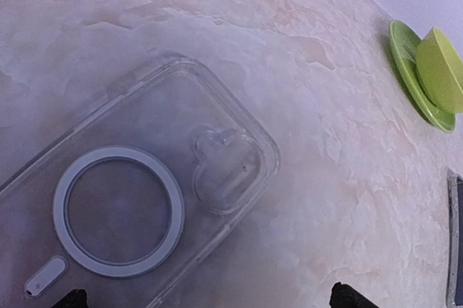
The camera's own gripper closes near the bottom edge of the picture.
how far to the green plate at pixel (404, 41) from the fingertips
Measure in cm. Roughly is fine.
35
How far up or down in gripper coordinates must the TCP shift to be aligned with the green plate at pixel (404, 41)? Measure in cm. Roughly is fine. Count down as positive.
-11
